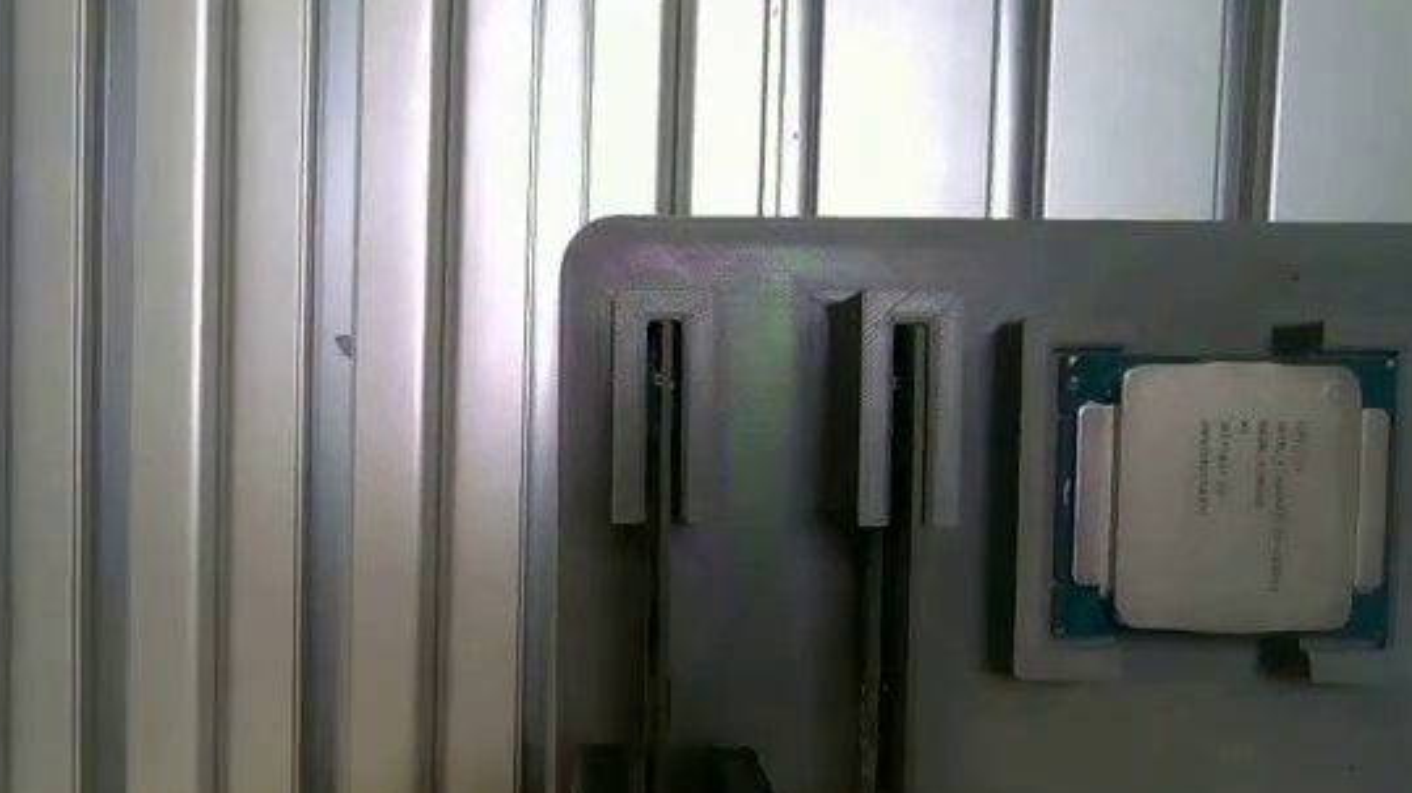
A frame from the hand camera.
the processor chip located at (1235, 451) grasp width (cm)	3.8
